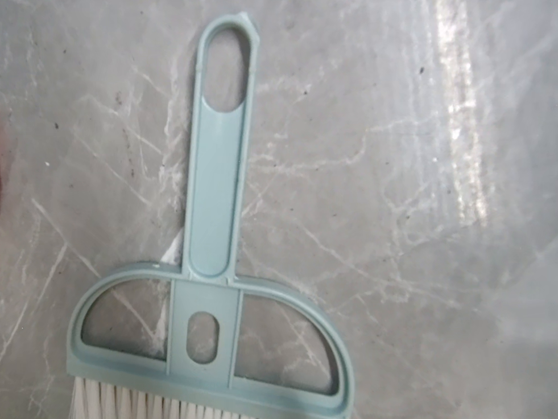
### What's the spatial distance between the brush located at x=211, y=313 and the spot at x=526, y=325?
0.099 m

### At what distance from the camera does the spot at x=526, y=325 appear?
0.145 m

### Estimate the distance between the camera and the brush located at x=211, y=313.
0.140 m

